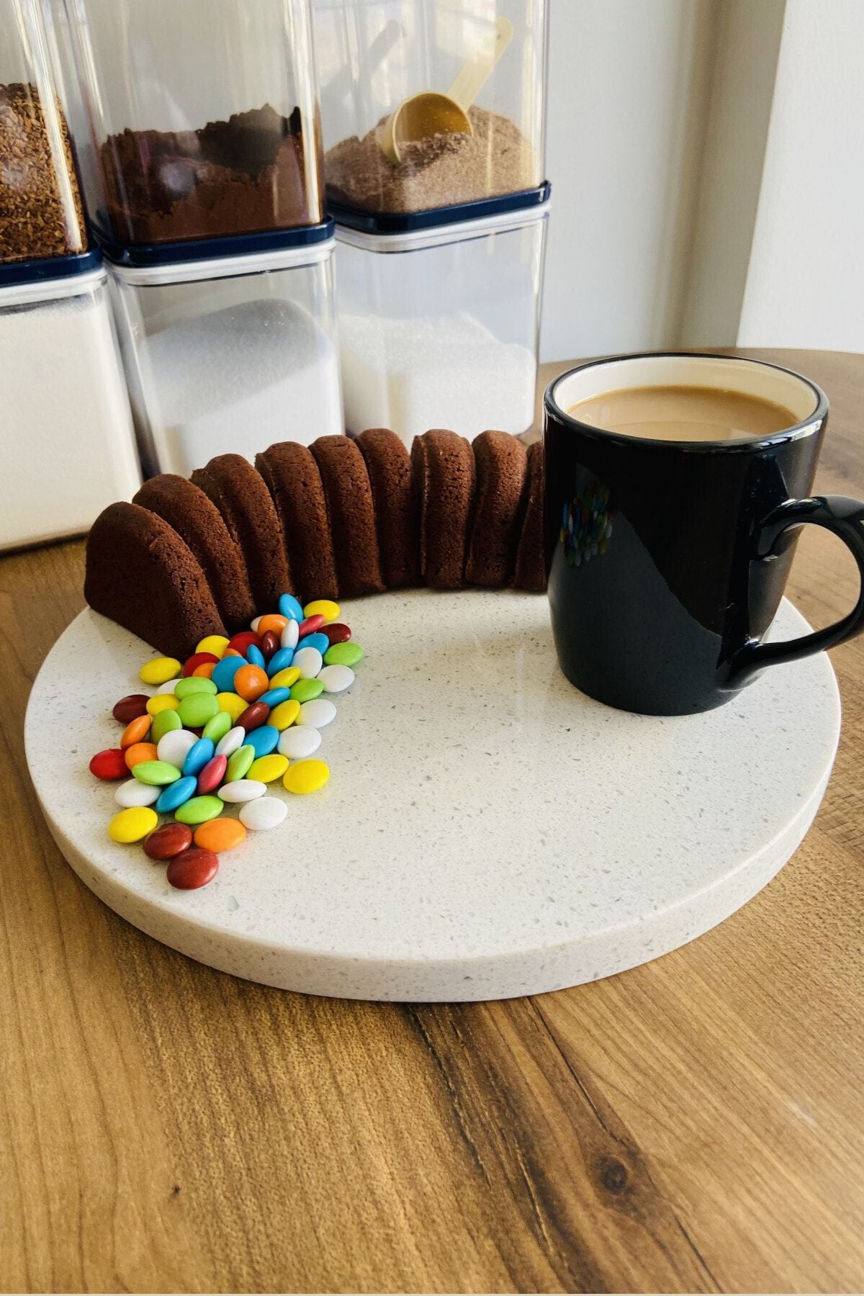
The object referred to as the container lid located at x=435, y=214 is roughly 9.0 cm long.
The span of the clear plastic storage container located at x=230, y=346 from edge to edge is 11.6 cm.
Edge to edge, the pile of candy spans 6.5 cm.
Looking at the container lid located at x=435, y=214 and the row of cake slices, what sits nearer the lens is the row of cake slices.
